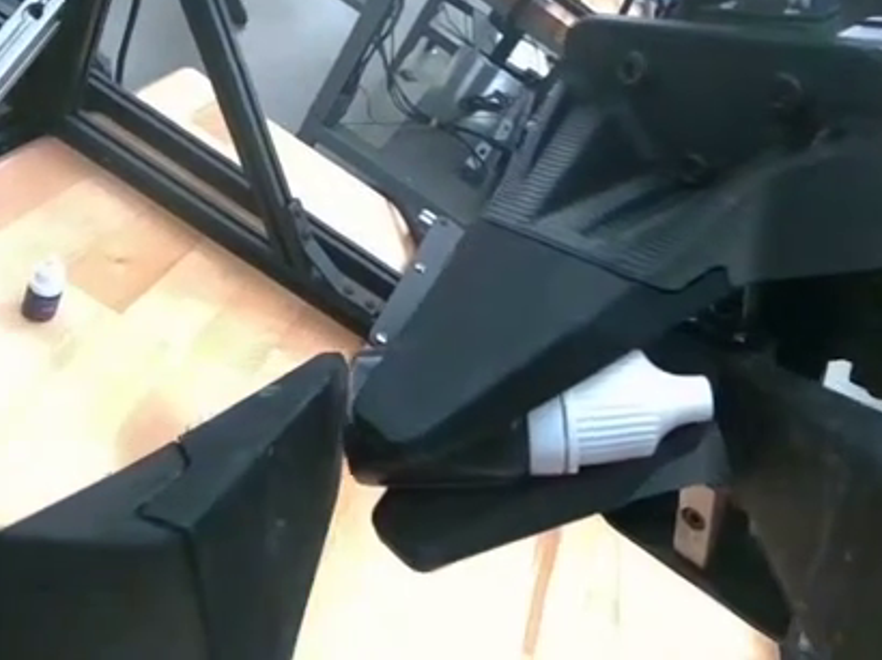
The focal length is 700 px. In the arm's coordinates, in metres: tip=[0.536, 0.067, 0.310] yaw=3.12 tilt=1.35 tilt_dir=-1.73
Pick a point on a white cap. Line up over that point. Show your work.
White cap: pixel (601, 426)
Going straight down, the gripper lands at: (522, 395)
Gap right in the picture: about 0.001 m
Gap up in the picture: about -0.017 m
Picture right, in the arm's axes = (cos(yaw), sin(yaw)) = (cos(3.12), sin(3.12)) = (-1.000, 0.022)
Picture up, in the arm's axes = (-sin(yaw), cos(yaw)) = (-0.022, -1.000)
Move = gap right * picture right + gap up * picture up = 0.001 * (-1.000, 0.022) + (-0.017) * (-0.022, -1.000) = (-0.001, 0.017) m
Target = tip + move = (0.536, 0.067) + (-0.001, 0.017) = (0.535, 0.084) m
Distance to move = sqrt((-0.001)^2 + 0.017^2) = 0.017 m
Already lined up (within 0.02 m)? 0.017 < 0.02, so yes
